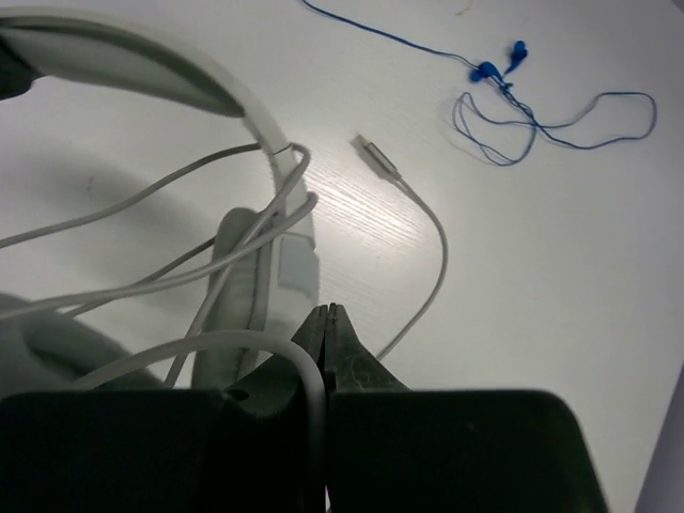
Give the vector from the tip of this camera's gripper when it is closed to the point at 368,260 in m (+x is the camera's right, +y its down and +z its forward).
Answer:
(0.028, -0.018, 0.249)

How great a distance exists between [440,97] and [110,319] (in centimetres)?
36.3

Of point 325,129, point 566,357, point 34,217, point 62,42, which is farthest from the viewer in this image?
point 566,357

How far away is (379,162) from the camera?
401 millimetres

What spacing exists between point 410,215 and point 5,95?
1.036 ft

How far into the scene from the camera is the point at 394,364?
1.331 ft

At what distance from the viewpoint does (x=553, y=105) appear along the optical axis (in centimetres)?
46.2

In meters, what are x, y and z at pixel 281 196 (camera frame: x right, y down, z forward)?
(-0.028, -0.028, 0.190)

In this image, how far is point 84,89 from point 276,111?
0.15 metres

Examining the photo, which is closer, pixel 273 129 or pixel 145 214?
pixel 273 129

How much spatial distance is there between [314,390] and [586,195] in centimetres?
49.6

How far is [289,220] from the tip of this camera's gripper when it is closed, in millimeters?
58

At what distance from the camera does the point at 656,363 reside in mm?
506

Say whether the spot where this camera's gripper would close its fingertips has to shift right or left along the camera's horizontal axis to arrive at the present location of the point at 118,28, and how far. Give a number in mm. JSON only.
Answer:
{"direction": "left", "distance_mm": 80}

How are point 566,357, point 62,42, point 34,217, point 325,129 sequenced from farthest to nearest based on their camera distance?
1. point 566,357
2. point 325,129
3. point 34,217
4. point 62,42

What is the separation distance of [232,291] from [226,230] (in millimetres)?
34

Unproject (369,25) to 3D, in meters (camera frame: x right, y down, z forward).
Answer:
(0.024, -0.223, 0.399)

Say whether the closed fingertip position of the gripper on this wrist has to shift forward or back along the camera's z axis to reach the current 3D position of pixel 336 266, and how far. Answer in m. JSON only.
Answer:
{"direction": "forward", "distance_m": 0.240}

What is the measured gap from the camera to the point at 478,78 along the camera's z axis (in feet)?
1.40

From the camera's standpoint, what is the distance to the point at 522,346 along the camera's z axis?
0.45 meters

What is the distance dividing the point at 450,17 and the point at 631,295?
0.38 meters

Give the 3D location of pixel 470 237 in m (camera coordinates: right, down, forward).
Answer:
(0.129, -0.022, 0.431)

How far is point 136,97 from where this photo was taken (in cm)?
34.0

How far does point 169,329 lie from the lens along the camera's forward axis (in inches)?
13.65

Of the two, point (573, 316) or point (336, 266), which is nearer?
point (336, 266)

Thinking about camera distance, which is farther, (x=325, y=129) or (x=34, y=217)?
(x=325, y=129)

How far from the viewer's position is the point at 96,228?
1.089 ft
